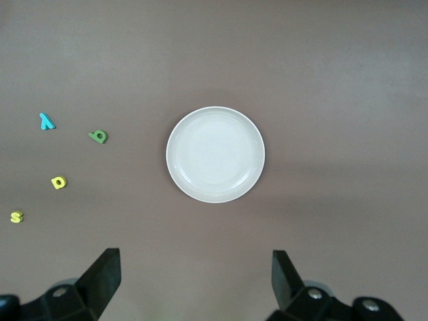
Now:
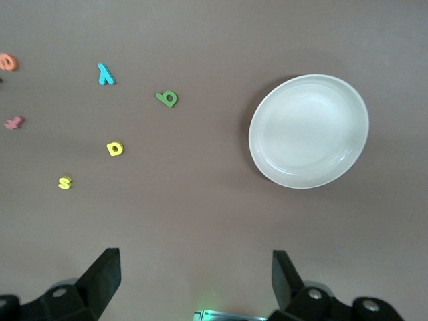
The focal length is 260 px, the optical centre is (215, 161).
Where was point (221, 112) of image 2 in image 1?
[144, 143]
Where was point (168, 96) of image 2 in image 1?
[98, 134]
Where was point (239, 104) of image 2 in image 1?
[158, 136]
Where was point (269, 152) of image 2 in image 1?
[188, 174]
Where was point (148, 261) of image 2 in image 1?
hidden
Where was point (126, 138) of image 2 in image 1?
[68, 172]
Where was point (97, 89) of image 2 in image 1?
[40, 134]
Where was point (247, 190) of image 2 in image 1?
[176, 209]
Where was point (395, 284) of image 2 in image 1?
[328, 287]
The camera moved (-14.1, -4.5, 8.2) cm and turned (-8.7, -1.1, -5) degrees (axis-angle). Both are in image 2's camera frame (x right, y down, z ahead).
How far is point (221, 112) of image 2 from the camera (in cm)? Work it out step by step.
In image 1: (144, 143)
Lens distortion: small
Corrected for the turn = (144, 143) rotated by (8.7, 1.1, 5) degrees = (151, 97)
Disparity in x = 151 - 221 = -70 px
Pixels from centre = 151 - 215 = -64 px
Depth = (focal length · move right - pixels from centre · move ahead) / disparity = (260 · (-14.1) - (-64) · 8.2) / (-70) = (-3666 - (-524.8)) / (-70) = -3141.2 / (-70) = 44.9 cm
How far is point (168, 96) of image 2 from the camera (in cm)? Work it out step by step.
In image 1: (98, 134)
Lens distortion: small
Corrected for the turn = (98, 134) rotated by (8.7, 1.1, 5) degrees = (105, 83)
Disparity in x = 105 - 168 = -63 px
Pixels from centre = 105 - 215 = -110 px
Depth = (focal length · move right - pixels from centre · move ahead) / disparity = (260 · (-14.1) - (-110) · 8.2) / (-63) = (-3666 - (-902)) / (-63) = -2764 / (-63) = 43.9 cm
